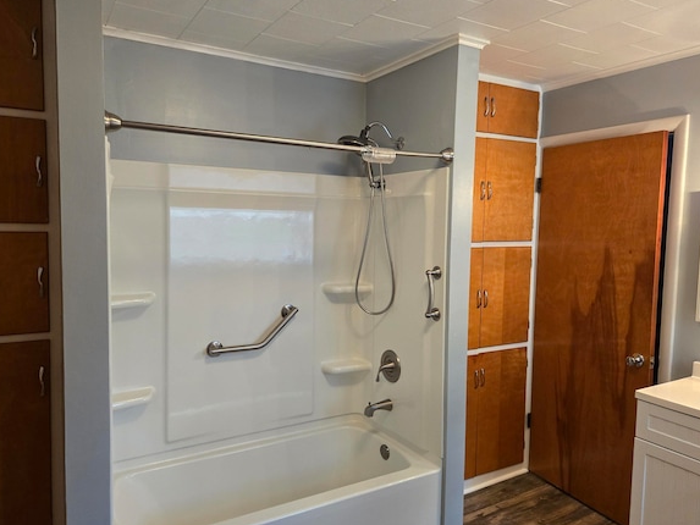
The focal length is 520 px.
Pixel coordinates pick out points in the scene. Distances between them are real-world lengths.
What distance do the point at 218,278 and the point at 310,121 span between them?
0.96 metres

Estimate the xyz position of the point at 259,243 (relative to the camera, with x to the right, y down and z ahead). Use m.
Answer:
(-0.45, -0.10, 2.61)

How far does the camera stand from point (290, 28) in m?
2.17

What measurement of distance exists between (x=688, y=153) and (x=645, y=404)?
1.17 meters

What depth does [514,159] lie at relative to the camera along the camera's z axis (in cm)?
302

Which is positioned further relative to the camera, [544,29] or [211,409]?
[211,409]

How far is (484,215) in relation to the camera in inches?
115

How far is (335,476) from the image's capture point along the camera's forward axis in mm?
2808

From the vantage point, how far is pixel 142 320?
234 cm

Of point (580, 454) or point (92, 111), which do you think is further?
point (580, 454)

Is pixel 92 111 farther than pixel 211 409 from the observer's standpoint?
No

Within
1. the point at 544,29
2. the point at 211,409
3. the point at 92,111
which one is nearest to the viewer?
the point at 92,111

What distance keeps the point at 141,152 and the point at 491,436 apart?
8.03 ft

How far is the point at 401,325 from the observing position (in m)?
2.69

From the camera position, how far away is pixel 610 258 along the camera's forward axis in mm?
2739

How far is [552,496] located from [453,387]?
1.17 meters

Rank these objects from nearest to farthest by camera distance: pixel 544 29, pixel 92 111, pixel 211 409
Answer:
pixel 92 111 < pixel 544 29 < pixel 211 409

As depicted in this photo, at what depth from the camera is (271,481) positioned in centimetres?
265

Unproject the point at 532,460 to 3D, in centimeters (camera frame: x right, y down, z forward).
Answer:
(112, 123, 324)

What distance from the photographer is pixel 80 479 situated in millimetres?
1599

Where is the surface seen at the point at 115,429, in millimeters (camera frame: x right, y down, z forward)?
(-1047, 745, 2304)

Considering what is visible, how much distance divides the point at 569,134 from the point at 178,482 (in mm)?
2725

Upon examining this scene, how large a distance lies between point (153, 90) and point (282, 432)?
5.95ft
